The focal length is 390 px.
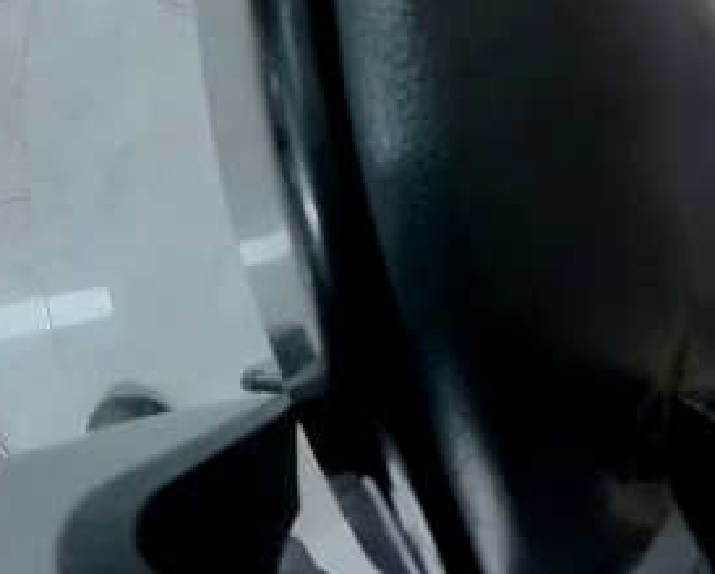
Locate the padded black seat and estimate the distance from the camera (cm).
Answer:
(497, 58), 6.0 cm

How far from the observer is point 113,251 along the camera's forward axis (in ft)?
1.240

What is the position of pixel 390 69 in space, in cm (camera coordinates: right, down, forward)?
(0.4, -3.4, 5.7)

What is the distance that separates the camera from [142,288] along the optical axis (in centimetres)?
39.3

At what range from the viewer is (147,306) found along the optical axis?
0.397m

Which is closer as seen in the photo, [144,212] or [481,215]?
[481,215]

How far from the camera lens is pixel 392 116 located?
5.9 centimetres

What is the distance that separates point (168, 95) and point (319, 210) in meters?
0.401

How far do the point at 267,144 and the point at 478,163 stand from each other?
0.038m

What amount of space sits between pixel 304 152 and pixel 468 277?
0.035 m

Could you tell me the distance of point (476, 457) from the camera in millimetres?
75

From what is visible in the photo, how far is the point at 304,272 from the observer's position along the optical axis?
7.3 cm

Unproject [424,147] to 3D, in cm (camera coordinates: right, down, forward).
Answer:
(1.0, -2.2, 6.0)

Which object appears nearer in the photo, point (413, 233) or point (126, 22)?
point (413, 233)

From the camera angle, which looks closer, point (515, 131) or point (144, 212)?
point (515, 131)

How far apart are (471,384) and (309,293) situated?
3.4 centimetres

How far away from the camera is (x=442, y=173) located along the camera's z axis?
0.062m

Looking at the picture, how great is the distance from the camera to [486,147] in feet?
0.211
